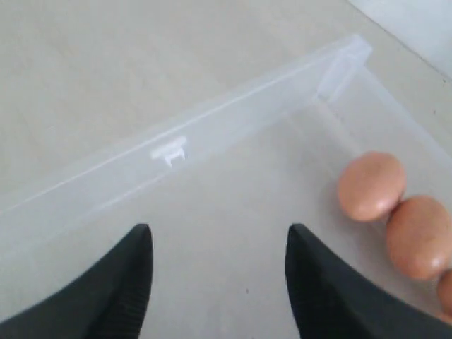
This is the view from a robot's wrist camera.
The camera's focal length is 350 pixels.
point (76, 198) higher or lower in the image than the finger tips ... Higher.
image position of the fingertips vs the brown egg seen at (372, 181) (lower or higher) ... Lower.
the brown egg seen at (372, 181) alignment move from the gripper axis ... 10.7 cm right; 2.7 cm down.
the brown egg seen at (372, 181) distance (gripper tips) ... 17.0 cm.
